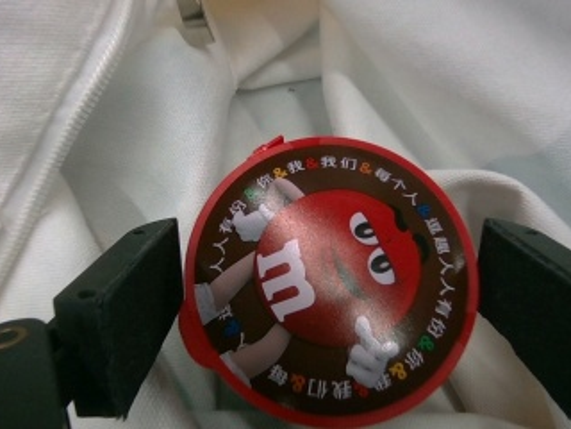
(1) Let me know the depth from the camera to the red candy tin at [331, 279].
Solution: In this image, the depth of the red candy tin at [331, 279] is roughly 8.0 centimetres.
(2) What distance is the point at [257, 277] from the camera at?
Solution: From the viewpoint of this photo, the point at [257, 277] is 8.1 centimetres away.
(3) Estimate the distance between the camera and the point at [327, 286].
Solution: The depth of the point at [327, 286] is 8.0 centimetres.
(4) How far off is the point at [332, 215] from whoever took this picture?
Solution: The point at [332, 215] sits 8.5 centimetres from the camera.
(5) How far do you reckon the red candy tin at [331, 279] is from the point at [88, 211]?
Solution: The distance from the red candy tin at [331, 279] to the point at [88, 211] is 8.4 centimetres.
